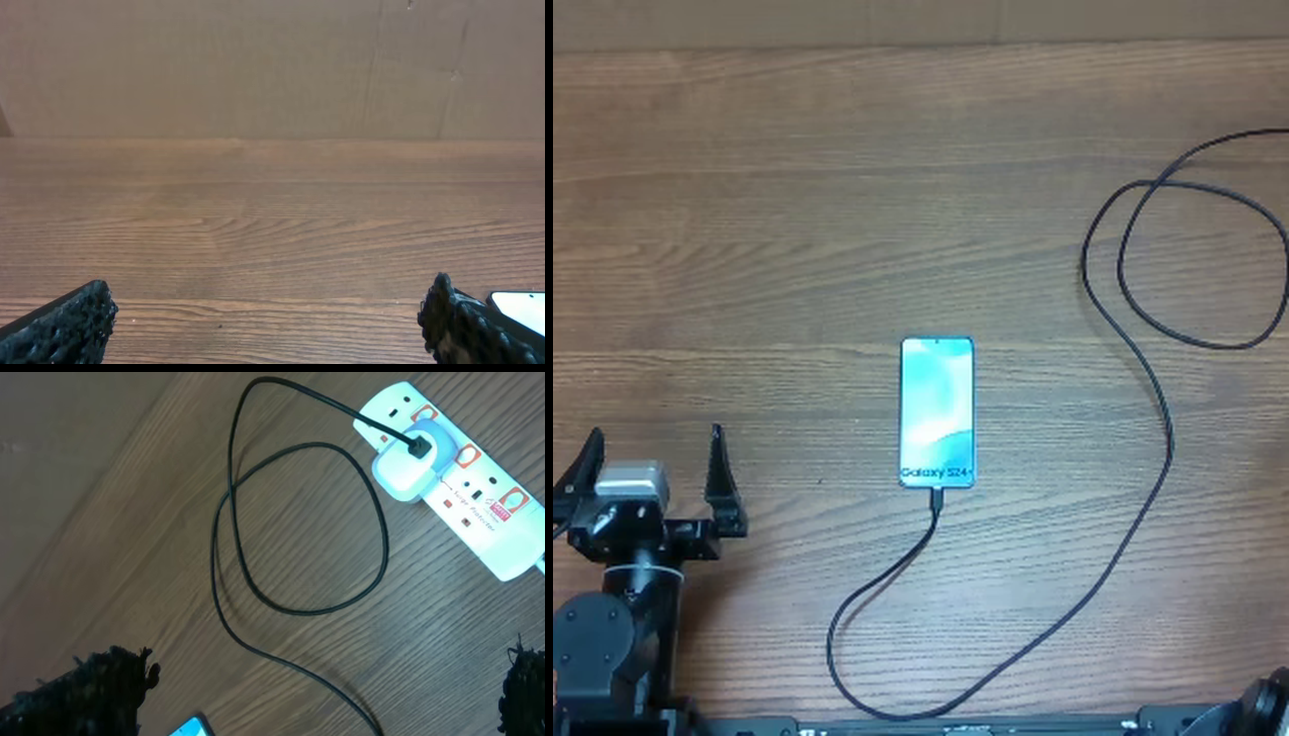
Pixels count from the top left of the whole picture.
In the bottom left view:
(1) What left-right shift would put the TCP in line with the white adapter block at (406, 471), in mm?
Solution: right 63 mm
(2) how far left or right do the fingers have to go to be in line with the socket at (461, 480)
Give it in mm.
Solution: right 112 mm
(3) Tell me how much farther the gripper must advance to line up with the white adapter block at (406, 471). Give it in mm.
Solution: approximately 237 mm
(4) Please estimate how far the socket at (461, 480) lies ahead of the gripper tips along its pointing axis. Give it in mm.
Solution: approximately 243 mm
